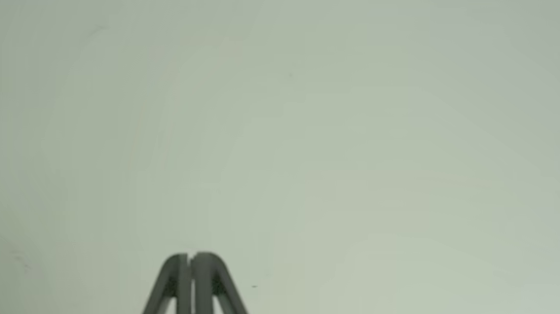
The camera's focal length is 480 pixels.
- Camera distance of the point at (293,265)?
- 78.1 centimeters
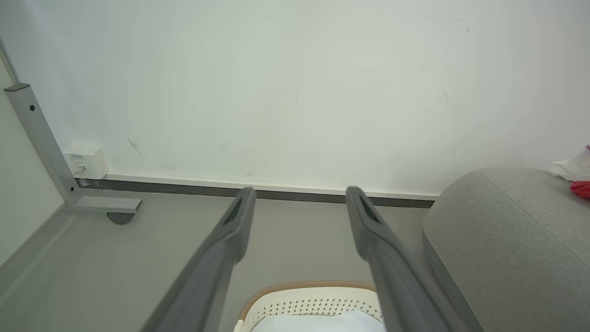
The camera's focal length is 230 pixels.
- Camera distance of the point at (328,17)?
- 52.4 centimeters
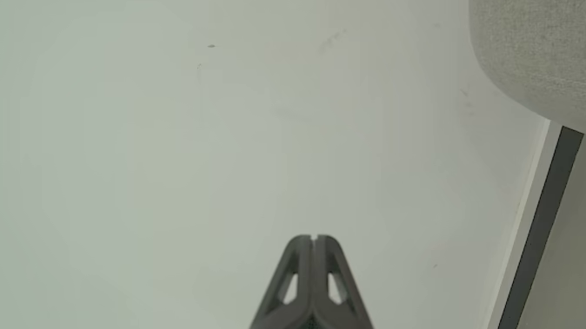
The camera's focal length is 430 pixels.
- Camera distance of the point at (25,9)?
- 60.6 centimeters
